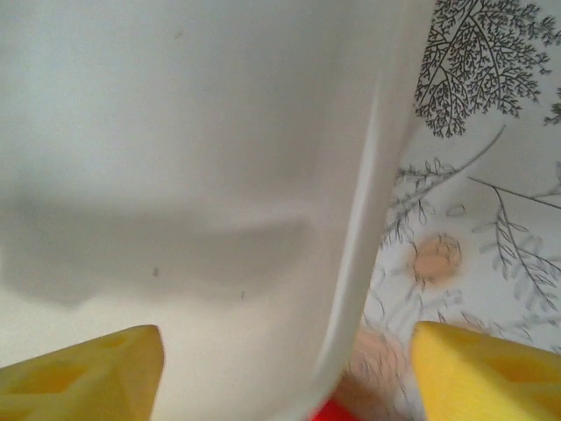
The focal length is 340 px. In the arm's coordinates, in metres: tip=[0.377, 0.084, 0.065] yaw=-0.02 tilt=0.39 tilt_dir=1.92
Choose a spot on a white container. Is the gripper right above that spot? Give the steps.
White container: pixel (188, 139)
Where the gripper would land: (302, 288)
Offset right in the image ≈ -0.045 m
Offset up in the image ≈ 0.061 m
Image right, in the arm's axes = (cos(yaw), sin(yaw)) = (cos(-0.02), sin(-0.02)) = (1.000, -0.020)
Image up, in the arm's axes = (-sin(yaw), cos(yaw)) = (0.020, 1.000)
Move = offset right × image right + offset up × image up = -0.045 × (1.000, -0.020) + 0.061 × (0.020, 1.000) = (-0.044, 0.062) m
New position = tip + move = (0.377, 0.084) + (-0.044, 0.062) = (0.333, 0.146) m
Distance to move = √((-0.044)² + 0.062²) = 0.076 m
Lined up (within 0.02 m)? 0.076 ≥ 0.02, so no
